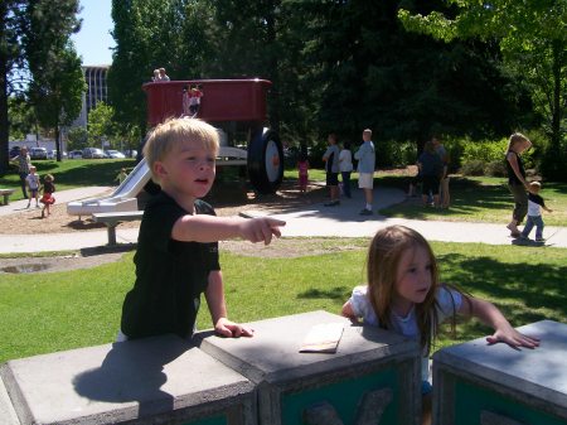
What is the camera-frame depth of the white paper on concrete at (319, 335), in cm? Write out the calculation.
Opposite edges: (299, 351), (344, 324)
True size parallel to the image plane: about 18.8 cm
Apparent size = sqrt((344 - 299)^2 + (351 - 324)^2) = 52 px
Focal length: about 640 px
Distance from the camera = focal length * true size / apparent size = 640 * 18.8 / 52 = 231.4 cm
